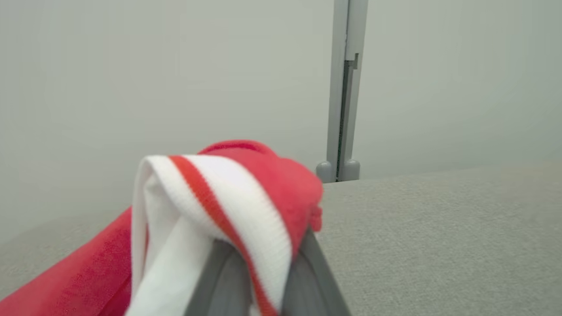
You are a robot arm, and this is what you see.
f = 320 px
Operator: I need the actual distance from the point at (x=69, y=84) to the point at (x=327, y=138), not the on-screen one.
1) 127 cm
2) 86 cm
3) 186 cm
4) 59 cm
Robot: 4) 59 cm
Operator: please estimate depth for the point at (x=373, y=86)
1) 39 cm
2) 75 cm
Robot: 2) 75 cm
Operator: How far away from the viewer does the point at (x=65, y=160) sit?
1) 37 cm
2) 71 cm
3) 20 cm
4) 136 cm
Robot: 2) 71 cm
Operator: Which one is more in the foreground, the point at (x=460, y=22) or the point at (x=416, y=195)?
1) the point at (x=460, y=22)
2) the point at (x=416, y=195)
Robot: 2) the point at (x=416, y=195)
